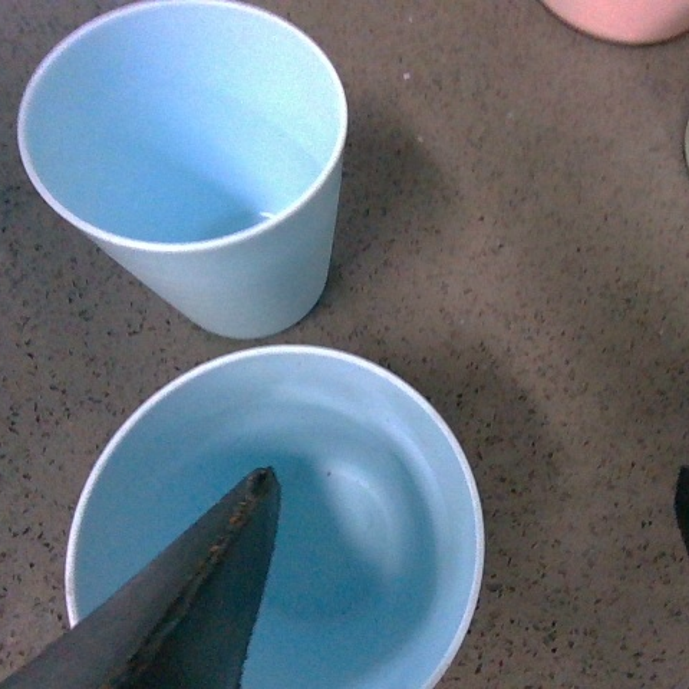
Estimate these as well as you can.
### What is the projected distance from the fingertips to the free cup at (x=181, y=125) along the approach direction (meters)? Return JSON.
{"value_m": 0.110}

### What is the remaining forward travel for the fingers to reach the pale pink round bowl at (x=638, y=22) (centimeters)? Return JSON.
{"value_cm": 22.6}

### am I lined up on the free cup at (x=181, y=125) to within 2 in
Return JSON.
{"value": false}

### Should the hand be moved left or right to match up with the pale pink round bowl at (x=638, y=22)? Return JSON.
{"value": "right"}

